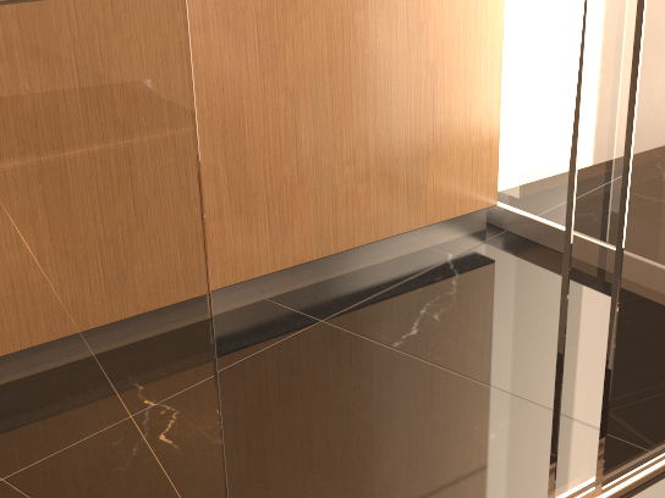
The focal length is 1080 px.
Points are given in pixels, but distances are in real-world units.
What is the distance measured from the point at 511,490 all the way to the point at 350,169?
122cm

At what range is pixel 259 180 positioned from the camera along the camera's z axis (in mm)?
2996

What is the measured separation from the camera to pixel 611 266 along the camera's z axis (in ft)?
6.70

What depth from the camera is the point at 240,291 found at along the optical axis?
3.14 meters

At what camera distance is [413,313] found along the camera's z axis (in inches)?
121

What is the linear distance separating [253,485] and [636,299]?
90cm

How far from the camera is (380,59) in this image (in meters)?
3.12

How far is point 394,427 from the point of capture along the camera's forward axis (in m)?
2.52

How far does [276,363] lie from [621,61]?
1.31 m

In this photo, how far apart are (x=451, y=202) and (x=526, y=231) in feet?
0.98

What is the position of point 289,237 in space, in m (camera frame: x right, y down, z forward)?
(-0.12, -0.03, 3.11)

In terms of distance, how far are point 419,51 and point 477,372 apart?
1.01m

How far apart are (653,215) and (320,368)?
1.07 meters

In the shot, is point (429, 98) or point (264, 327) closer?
point (264, 327)

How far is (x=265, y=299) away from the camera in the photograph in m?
3.20

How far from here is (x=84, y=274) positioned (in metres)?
1.39

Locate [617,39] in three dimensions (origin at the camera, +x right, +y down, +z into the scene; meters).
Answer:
(0.49, -0.36, 1.86)

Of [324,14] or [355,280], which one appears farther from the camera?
[355,280]

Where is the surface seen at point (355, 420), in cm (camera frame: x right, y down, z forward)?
(5, 41, 256)

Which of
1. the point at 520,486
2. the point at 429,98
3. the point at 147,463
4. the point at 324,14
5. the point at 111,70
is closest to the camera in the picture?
the point at 111,70

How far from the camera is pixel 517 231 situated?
3606 mm

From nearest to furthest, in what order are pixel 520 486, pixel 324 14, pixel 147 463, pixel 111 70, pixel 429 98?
pixel 111 70 → pixel 147 463 → pixel 520 486 → pixel 324 14 → pixel 429 98

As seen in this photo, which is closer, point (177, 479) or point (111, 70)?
point (111, 70)
